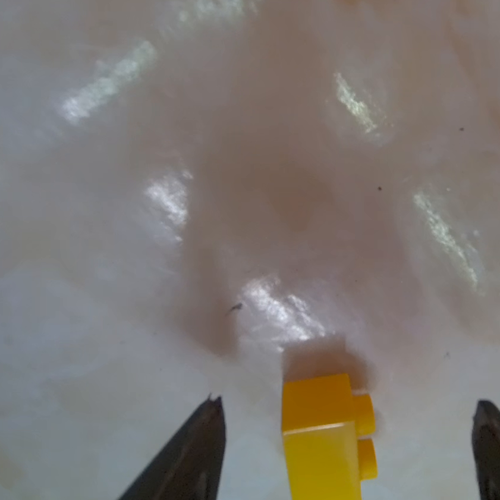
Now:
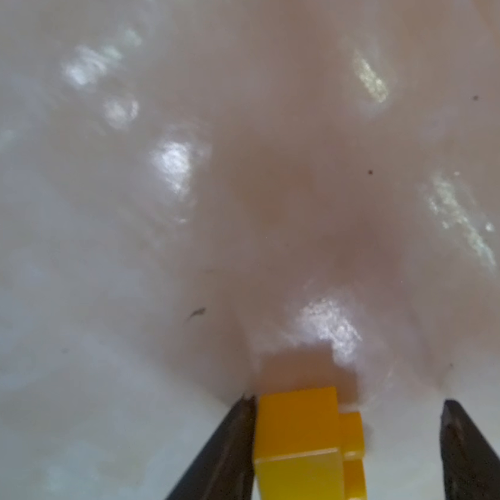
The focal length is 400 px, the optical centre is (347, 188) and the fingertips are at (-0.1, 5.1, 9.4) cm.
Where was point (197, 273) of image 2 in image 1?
[235, 273]
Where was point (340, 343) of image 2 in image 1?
[352, 335]
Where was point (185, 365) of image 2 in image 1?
[223, 356]
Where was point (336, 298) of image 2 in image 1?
[349, 295]
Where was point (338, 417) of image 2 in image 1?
[351, 398]
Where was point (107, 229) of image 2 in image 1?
[158, 233]
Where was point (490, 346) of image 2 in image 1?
[480, 336]
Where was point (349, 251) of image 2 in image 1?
[360, 254]
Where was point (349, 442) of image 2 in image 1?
[361, 421]
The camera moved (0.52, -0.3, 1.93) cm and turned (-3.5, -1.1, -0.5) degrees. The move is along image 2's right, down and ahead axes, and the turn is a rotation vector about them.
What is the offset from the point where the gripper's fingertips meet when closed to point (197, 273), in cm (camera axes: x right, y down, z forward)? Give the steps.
Match in image 1: (235, 273)
Lens distortion: small
With the camera's turn undone = (235, 273) rotated by (3.5, 1.1, 0.5) degrees = (244, 246)
Parallax in x = 244 - 197 = 47 px
Pixels from centre = 244 - 347 = -103 px
Depth = (focal length × move right - pixels from centre × move ahead) / parallax = (400 × 0.52 - (-103) × 1.93) / 47 = (208 - (-198.79)) / 47 = 406.79 / 47 = 8.7 cm
Right of the camera = (x - centre x) × depth / focal length = (197 - 347) × 8.7 / 400 = -3.3 cm
Down from the camera = (y - centre y) × depth / focal length = (273 - 188) × 8.7 / 400 = 1.8 cm
From the fingertips = (right, down, depth) - fingertips = (-3.3, 1.8, 8.7) - (-0.1, 5.1, 9.4) = (-3.2, -3.3, -0.7) cm
Between the fingers? no
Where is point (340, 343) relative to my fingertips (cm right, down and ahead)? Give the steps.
Match in image 1: (352, 335)
Lens distortion: small
With the camera's turn undone = (352, 335) rotated by (3.5, 1.1, 0.5) degrees = (358, 308)
Parallax in y = 308 - 343 = -35 px
Pixels from centre = 308 - 188 = 120 px
Depth = (focal length × move down - pixels from centre × move ahead) / parallax = (400 × (-0.3) - 120 × 1.93) / (-35) = (-120 - 231.6) / (-35) = -351.6 / (-35) = 10.0 cm
Right of the camera ≈ -0.2 cm
Down from the camera ≈ 3.7 cm
From the fingertips = (right, down, depth) - fingertips = (-0.2, 3.7, 10.0) - (-0.1, 5.1, 9.4) = (-0.1, -1.4, 0.6) cm
Between the fingers? maybe
